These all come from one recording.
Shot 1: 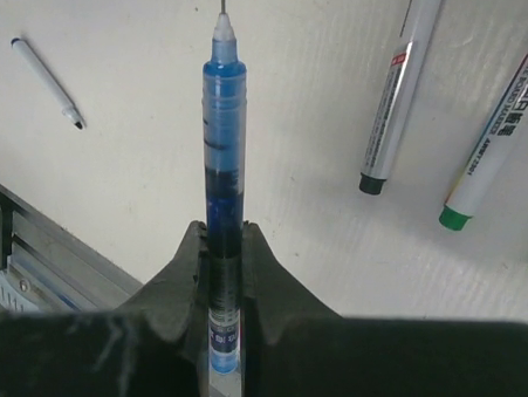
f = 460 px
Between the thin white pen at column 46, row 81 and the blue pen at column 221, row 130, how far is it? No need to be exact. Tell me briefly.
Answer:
About 236 mm, straight-line.
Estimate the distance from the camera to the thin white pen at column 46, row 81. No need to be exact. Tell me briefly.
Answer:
Around 284 mm.
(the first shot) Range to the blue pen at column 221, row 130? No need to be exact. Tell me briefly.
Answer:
Approximately 98 mm.
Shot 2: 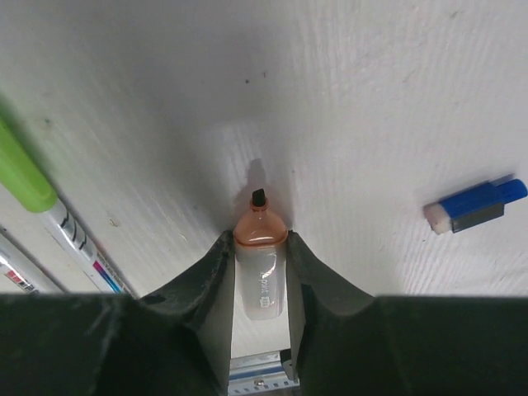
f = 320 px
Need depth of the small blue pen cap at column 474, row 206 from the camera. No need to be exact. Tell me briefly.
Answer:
I'd say 141 mm.
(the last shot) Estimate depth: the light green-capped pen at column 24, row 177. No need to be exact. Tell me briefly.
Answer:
Roughly 102 mm from the viewpoint.
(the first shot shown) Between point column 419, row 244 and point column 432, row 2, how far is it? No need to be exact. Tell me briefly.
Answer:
Estimated: 89 mm.
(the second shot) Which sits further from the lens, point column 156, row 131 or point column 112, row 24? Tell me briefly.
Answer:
Point column 156, row 131 is deeper.
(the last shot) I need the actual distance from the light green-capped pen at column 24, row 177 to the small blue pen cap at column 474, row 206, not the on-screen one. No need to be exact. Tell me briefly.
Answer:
Just about 174 mm.
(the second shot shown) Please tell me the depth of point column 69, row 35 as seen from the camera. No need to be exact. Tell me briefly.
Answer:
It's roughly 83 mm from the lens.
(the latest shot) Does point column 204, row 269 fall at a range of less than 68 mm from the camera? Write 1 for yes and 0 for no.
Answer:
0
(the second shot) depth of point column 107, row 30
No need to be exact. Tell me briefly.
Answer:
I'd say 83 mm.
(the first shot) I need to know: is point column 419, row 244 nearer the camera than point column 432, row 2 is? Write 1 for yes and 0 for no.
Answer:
0
